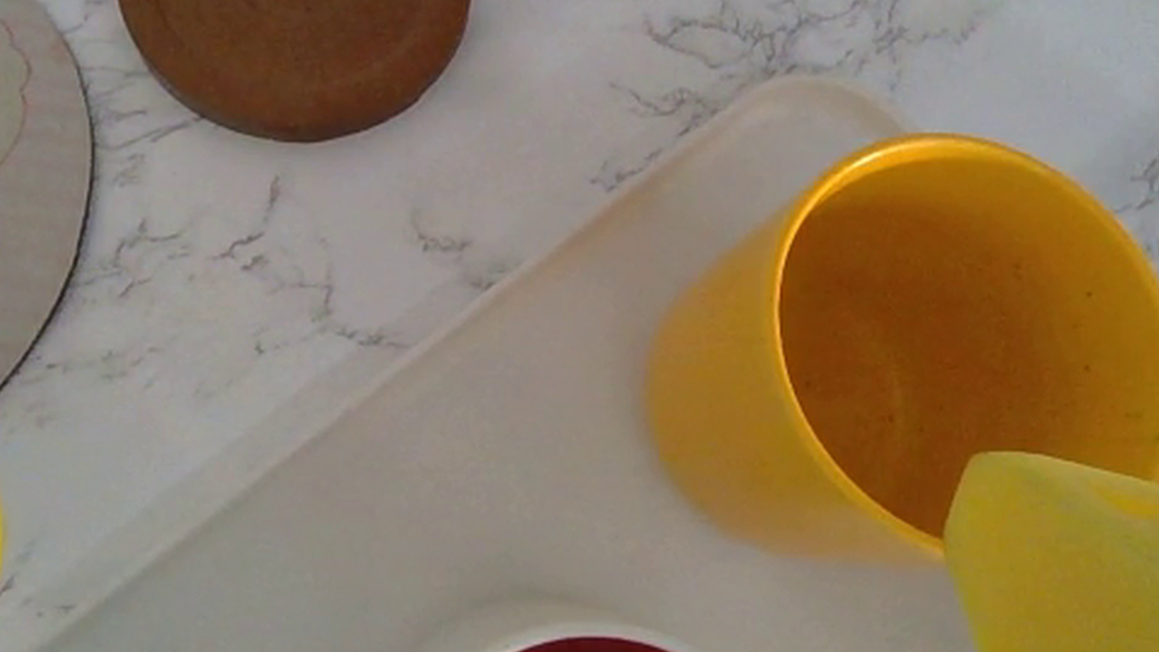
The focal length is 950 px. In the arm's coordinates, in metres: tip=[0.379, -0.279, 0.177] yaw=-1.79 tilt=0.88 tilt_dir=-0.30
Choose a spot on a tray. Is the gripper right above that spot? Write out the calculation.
Tray: at (418, 452)
Going straight down, the gripper lands at: (415, 540)
Error right in the image ~ 0.000 m
Error up in the image ~ 0.023 m
Image right, in the arm's axes = (cos(yaw), sin(yaw)) = (cos(-1.79), sin(-1.79)) = (-0.217, -0.976)
Image up, in the arm's axes = (-sin(yaw), cos(yaw)) = (0.976, -0.217)
Move = error right * image right + error up * image up = 0.000 * (-0.217, -0.976) + 0.023 * (0.976, -0.217) = (0.022, -0.005) m
Target = tip + move = (0.379, -0.279) + (0.022, -0.005) = (0.401, -0.284) m
Length of the move = sqrt(0.022**2 + (-0.005)**2) = 0.023 m
Lined up (within 0.02 m)? 0.023 >= 0.02, so no
